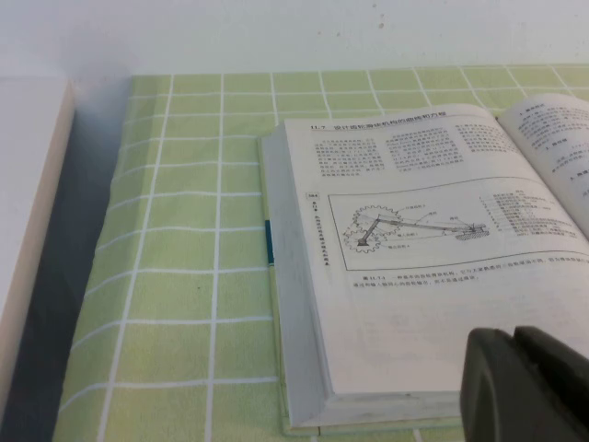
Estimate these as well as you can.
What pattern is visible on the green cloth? The green cloth has a grid pattern of white lines.
Depth estimate for the surface at (204,295), please. Measure in m. 0.325 m
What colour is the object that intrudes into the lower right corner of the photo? The object in the lower right corner is black.
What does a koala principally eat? A koala principally eats eucalyptus leaves.
what depth is the book at (414,230) at
Measure in m. 0.346 m
How much is the distance from the book at (414,230) to the surface at (155,356), in m? 0.171 m
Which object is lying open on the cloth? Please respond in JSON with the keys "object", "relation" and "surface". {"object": "book", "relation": "on", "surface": "cloth"}
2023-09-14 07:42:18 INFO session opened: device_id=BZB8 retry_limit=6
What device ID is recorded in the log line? The device ID recorded in the log line is BZB8.
